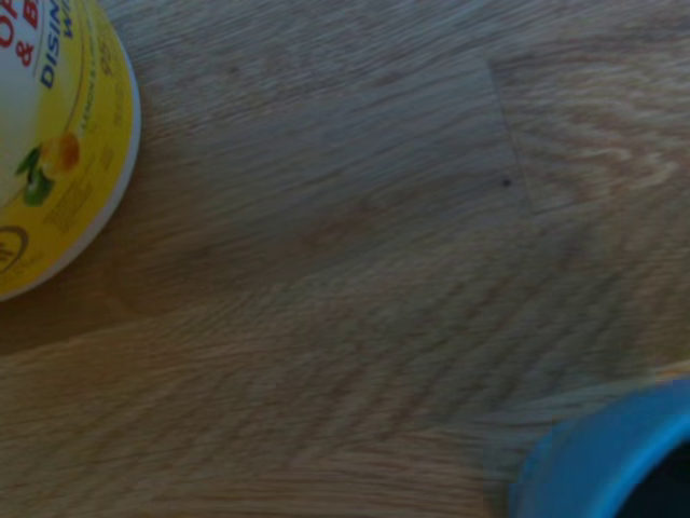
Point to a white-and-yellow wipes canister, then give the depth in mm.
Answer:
(x=54, y=141), 151 mm
